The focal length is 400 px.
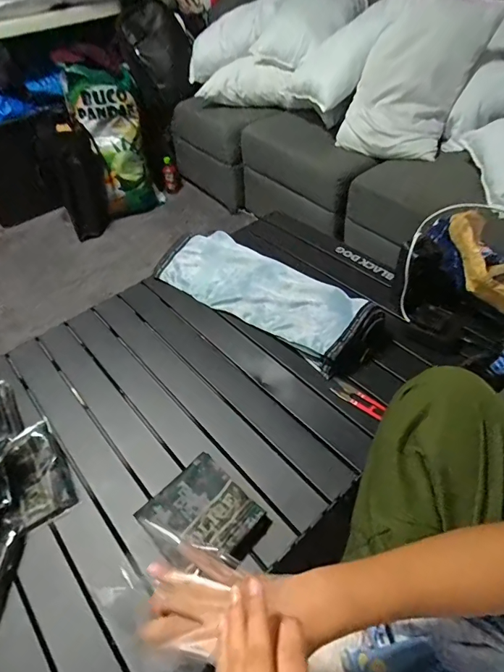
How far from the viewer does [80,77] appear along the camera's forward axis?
1.51 metres

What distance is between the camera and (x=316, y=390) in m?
0.66

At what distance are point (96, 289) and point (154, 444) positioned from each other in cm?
128.7

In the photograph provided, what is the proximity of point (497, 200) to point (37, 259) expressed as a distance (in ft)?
5.83

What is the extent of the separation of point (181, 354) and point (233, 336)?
4.01 inches

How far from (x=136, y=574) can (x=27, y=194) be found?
1.86 meters

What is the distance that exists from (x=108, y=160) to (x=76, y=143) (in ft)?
0.46

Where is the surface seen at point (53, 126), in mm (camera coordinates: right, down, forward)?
(-808, -856, 1646)

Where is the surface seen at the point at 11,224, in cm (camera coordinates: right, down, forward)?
(-113.5, -52.6, 190.7)

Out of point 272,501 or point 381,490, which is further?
point 272,501

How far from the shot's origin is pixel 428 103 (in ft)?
3.85

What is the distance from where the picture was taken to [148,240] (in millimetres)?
1831

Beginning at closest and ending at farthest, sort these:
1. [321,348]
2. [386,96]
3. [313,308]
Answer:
[321,348]
[313,308]
[386,96]

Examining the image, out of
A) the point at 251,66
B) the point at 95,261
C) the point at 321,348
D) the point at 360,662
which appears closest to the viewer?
the point at 360,662

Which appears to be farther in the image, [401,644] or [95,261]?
[95,261]

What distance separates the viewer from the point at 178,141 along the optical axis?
1.75 meters

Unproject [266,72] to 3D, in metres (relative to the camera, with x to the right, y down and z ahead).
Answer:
(0.054, -0.963, 1.474)

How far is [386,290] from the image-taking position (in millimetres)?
836

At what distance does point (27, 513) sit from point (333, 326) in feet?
1.73

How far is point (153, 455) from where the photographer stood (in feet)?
1.96

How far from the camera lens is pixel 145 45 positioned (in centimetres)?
161.8

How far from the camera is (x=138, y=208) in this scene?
1.86 meters

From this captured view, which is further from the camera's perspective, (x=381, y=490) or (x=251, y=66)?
(x=251, y=66)
